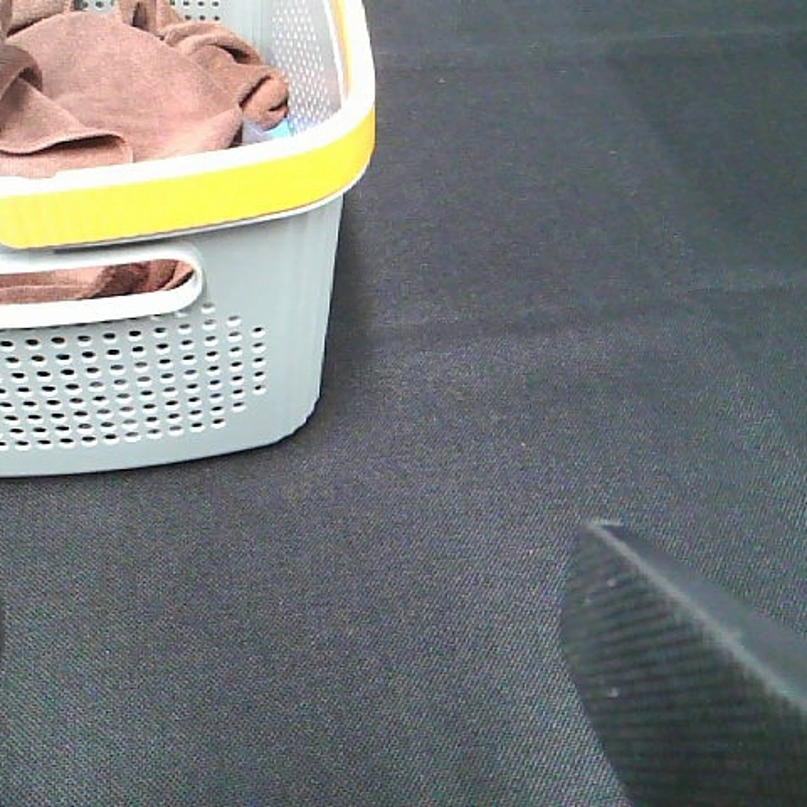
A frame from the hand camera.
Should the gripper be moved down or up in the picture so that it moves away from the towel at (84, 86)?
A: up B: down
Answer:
B
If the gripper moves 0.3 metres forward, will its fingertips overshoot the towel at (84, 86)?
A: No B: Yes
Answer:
A
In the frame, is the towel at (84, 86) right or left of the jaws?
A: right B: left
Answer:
B
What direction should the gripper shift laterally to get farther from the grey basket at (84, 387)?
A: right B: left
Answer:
A
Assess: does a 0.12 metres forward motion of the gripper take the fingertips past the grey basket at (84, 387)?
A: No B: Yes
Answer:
A
